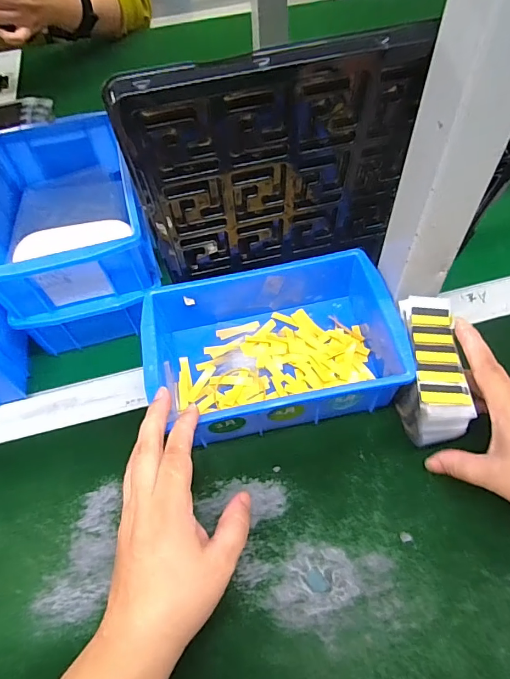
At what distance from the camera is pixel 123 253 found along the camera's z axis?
0.346 metres

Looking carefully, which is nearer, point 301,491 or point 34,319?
point 301,491

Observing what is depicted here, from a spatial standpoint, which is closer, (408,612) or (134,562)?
(134,562)

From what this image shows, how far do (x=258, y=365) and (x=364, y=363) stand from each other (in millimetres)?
95

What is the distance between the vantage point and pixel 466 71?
0.214m

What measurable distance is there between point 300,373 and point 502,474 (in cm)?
17.0

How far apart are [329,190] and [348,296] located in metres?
0.119

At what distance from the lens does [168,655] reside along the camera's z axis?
23.2 cm

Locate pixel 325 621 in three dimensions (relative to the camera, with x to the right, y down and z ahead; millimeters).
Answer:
(48, 191, 285)

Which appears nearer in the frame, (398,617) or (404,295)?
(398,617)

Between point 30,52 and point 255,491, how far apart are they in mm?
882

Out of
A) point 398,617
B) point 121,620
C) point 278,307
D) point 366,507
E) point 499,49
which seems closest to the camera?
point 499,49

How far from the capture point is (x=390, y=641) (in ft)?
0.905

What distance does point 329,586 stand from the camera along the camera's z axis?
29.5 cm

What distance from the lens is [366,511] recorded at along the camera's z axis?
0.322 m

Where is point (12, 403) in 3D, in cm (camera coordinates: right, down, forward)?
(-22.0, 5.9, 39.8)

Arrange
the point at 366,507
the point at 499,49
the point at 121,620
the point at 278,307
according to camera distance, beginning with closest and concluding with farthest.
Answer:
the point at 499,49
the point at 121,620
the point at 366,507
the point at 278,307

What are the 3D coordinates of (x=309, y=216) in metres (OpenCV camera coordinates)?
(0.044, -0.099, 0.352)

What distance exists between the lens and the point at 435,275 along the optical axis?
0.334 metres

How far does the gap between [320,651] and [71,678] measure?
0.151 metres

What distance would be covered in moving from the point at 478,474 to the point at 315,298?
8.19 inches

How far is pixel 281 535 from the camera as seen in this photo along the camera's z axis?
318 millimetres

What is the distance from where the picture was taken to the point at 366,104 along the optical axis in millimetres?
270
